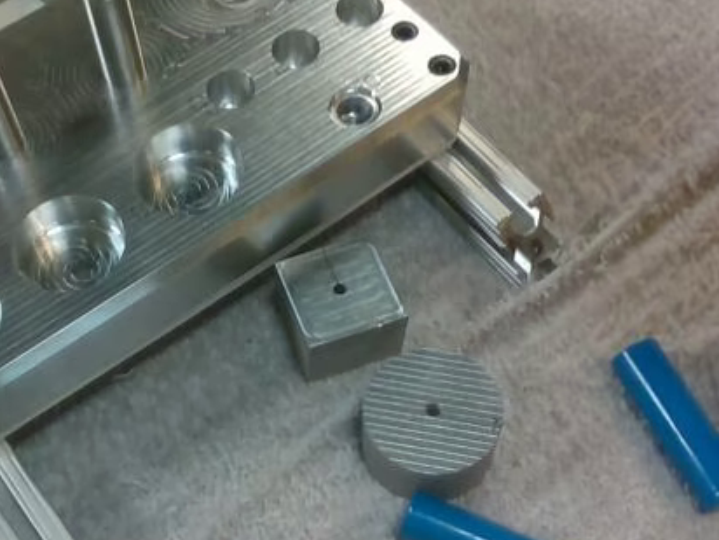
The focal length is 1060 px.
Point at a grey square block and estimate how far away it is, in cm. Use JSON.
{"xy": [346, 313], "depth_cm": 39.1}
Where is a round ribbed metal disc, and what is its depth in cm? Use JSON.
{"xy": [431, 401], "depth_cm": 37.5}
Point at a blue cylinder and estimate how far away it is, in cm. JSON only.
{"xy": [435, 526], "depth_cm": 36.6}
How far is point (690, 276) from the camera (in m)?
0.418
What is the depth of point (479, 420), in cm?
36.9
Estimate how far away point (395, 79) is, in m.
0.399
